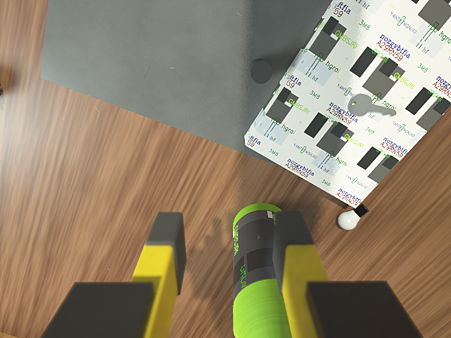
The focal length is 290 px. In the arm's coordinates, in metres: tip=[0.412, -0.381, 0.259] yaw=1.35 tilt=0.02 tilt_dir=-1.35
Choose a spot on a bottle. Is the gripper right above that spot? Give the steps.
Bottle: at (257, 276)
Going straight down, the gripper lands at: (231, 112)
Gap right in the picture: about 0.021 m
Gap up in the picture: about -0.109 m
Picture right, in the arm's axes = (cos(yaw), sin(yaw)) = (cos(1.35), sin(1.35)) = (0.219, 0.976)
Picture up, in the arm's axes = (-sin(yaw), cos(yaw)) = (-0.976, 0.219)
Move = gap right * picture right + gap up * picture up = 0.021 * (0.219, 0.976) + (-0.109) * (-0.976, 0.219) = (0.111, -0.003) m
Target = tip + move = (0.412, -0.381) + (0.111, -0.003) = (0.523, -0.384) m
Length of the move = sqrt(0.111^2 + (-0.003)^2) = 0.111 m
Lined up (within 0.02 m)? 0.111 >= 0.02, so no
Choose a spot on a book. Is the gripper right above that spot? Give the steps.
Book: at (347, 65)
Going straight down, the gripper lands at: (231, 112)
Gap right in the picture: about 0.097 m
Gap up in the picture: about 0.046 m
Picture right, in the arm's axes = (cos(yaw), sin(yaw)) = (cos(1.35), sin(1.35)) = (0.219, 0.976)
Picture up, in the arm's axes = (-sin(yaw), cos(yaw)) = (-0.976, 0.219)
Move = gap right * picture right + gap up * picture up = 0.097 * (0.219, 0.976) + 0.046 * (-0.976, 0.219) = (-0.024, 0.105) m
Target = tip + move = (0.412, -0.381) + (-0.024, 0.105) = (0.388, -0.276) m
Length of the move = sqrt((-0.024)^2 + 0.105^2) = 0.108 m
Lined up (within 0.02 m)? 0.108 >= 0.02, so no
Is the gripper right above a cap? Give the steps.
Cap: at (260, 71)
Going straight down, the gripper lands at: (231, 112)
Gap right in the picture: about 0.024 m
Gap up in the picture: about 0.043 m
Picture right, in the arm's axes = (cos(yaw), sin(yaw)) = (cos(1.35), sin(1.35)) = (0.219, 0.976)
Picture up, in the arm's axes = (-sin(yaw), cos(yaw)) = (-0.976, 0.219)
Move = gap right * picture right + gap up * picture up = 0.024 * (0.219, 0.976) + 0.043 * (-0.976, 0.219) = (-0.037, 0.033) m
Target = tip + move = (0.412, -0.381) + (-0.037, 0.033) = (0.375, -0.348) m
Length of the move = sqrt((-0.037)^2 + 0.033^2) = 0.050 m
Lined up (within 0.02 m)? 0.050 >= 0.02, so no
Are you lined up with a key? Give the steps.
Key: at (366, 106)
Going straight down, the gripper lands at: (231, 112)
Gap right in the picture: about 0.118 m
Gap up in the picture: about 0.013 m
Picture right, in the arm's axes = (cos(yaw), sin(yaw)) = (cos(1.35), sin(1.35)) = (0.219, 0.976)
Picture up, in the arm's axes = (-sin(yaw), cos(yaw)) = (-0.976, 0.219)
Move = gap right * picture right + gap up * picture up = 0.118 * (0.219, 0.976) + 0.013 * (-0.976, 0.219) = (0.013, 0.118) m
Target = tip + move = (0.412, -0.381) + (0.013, 0.118) = (0.425, -0.263) m
Length of the move = sqrt(0.013^2 + 0.118^2) = 0.119 m
Lined up (within 0.02 m)? 0.119 >= 0.02, so no
